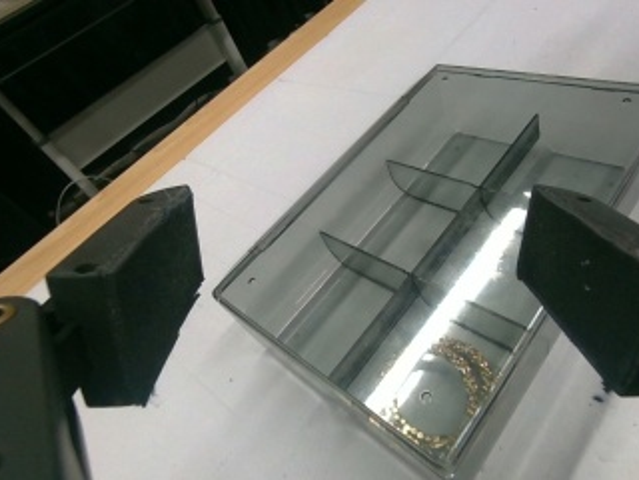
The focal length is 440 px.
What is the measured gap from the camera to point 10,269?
1.327 feet

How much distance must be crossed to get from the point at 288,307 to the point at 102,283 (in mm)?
163

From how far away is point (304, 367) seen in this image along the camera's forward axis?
0.517 ft

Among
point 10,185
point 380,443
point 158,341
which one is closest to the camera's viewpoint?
point 158,341

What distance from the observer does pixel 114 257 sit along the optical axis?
0.074 metres

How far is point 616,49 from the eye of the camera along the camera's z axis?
280mm

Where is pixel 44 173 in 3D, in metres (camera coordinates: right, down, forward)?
(-0.893, -0.218, 1.442)

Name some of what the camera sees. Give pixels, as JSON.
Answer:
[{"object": "gold chain", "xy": [444, 391]}]

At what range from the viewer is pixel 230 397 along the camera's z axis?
0.700 ft

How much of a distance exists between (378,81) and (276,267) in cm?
21.7

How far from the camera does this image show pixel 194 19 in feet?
5.228

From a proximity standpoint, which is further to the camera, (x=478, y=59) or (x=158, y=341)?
(x=478, y=59)

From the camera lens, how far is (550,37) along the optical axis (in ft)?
1.033

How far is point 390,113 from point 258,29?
1686 millimetres

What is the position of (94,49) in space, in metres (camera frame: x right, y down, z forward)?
(-0.721, -0.614, 1.419)

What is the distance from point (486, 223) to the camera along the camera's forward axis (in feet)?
0.719

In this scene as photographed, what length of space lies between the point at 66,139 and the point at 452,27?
1.435 metres

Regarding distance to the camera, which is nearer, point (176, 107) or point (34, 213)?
point (34, 213)
